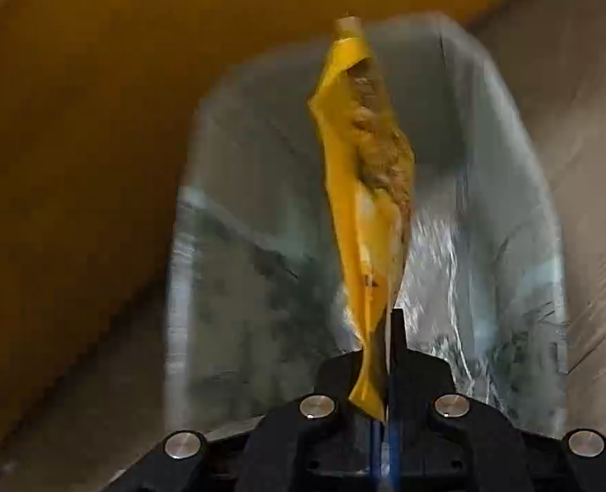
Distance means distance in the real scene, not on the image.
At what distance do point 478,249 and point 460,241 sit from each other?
1.26 inches

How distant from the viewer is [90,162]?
29.7 cm

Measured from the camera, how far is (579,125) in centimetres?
36.6

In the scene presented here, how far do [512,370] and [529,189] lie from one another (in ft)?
0.38

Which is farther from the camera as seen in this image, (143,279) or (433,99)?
(143,279)

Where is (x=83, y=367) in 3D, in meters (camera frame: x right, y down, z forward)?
(-0.309, 0.169, 0.523)

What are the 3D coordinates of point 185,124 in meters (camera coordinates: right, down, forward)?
(-0.096, -0.093, 0.323)

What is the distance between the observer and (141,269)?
0.44 m

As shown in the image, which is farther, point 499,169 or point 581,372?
point 581,372

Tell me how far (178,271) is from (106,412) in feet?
1.19

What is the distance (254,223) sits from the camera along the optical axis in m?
0.33

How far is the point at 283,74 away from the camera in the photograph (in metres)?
0.30

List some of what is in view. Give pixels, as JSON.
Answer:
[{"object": "yellow wrapper", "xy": [367, 169]}]

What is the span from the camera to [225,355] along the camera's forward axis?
0.890ft

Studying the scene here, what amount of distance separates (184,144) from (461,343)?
275mm

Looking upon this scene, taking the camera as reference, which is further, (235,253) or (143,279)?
(143,279)

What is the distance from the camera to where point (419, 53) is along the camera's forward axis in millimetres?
268

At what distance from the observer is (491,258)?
28.0cm
